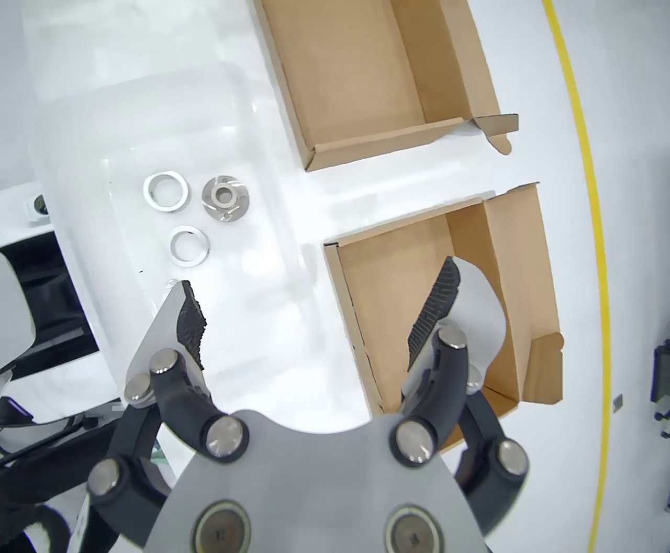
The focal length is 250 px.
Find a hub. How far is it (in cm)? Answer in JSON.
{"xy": [226, 197], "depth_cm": 30.2}
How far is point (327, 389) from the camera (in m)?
0.363
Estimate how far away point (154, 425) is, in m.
0.078
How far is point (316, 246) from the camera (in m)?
0.346
